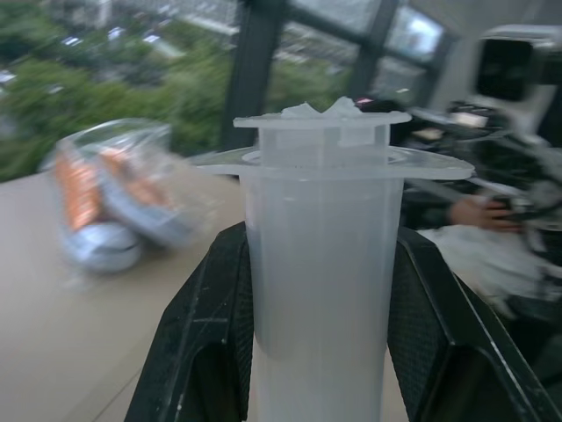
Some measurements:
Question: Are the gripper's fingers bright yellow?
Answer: No, they're black.

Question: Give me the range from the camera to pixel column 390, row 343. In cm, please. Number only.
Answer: 8.4

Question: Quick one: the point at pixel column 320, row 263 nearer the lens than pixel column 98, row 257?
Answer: yep

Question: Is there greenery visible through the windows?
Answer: Yes, green foliage can be seen outside the windows.

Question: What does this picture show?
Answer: A gripper with black fingers holds a translucent whitish plastic tube with a wide flange, with a tabletop, a clear bag of items and large windows blurred behind it.

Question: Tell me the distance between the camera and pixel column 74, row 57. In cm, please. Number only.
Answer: 93.1

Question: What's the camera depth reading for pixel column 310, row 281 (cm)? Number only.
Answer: 7.8

